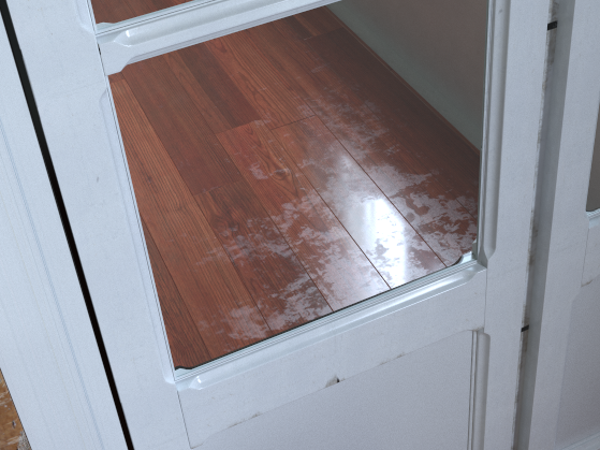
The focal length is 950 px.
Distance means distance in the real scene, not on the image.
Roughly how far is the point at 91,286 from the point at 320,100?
288 mm

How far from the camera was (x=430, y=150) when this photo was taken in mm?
1041

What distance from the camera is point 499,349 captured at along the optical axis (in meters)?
1.30

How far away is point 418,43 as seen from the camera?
3.09 ft

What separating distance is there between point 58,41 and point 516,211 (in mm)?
609

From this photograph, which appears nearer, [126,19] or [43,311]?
[126,19]

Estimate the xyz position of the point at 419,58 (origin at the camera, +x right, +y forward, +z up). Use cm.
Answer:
(12, 95, 17)

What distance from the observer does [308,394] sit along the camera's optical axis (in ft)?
3.88

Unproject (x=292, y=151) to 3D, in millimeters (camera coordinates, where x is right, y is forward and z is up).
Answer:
(-8, 956, 73)

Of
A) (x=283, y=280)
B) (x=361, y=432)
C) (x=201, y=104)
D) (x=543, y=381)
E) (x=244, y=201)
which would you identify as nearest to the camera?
(x=201, y=104)

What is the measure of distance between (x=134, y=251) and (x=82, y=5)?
270 millimetres

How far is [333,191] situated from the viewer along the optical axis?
3.33 ft

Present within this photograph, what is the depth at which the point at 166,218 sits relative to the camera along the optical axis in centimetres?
94

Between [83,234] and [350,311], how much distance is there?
1.24 ft

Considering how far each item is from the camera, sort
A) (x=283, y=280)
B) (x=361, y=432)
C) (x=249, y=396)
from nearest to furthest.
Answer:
(x=283, y=280)
(x=249, y=396)
(x=361, y=432)

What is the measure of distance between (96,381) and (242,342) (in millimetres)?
172

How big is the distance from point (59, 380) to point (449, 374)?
55 cm

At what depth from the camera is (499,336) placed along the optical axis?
1.28 metres

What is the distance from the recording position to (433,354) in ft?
4.18

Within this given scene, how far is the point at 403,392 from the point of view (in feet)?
4.25

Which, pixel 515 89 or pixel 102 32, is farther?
pixel 515 89

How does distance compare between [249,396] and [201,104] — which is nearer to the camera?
[201,104]

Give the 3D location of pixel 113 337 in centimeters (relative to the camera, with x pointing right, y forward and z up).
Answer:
(-19, 99, -11)
